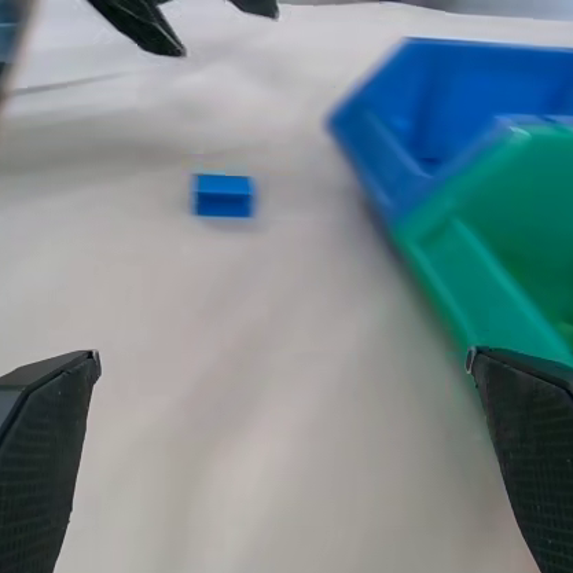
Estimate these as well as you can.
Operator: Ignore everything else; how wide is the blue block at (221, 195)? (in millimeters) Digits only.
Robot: 21
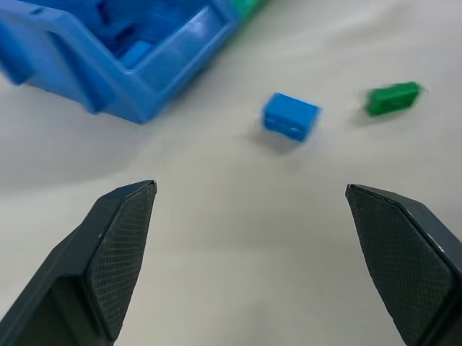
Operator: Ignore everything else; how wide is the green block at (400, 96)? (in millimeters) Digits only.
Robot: 16
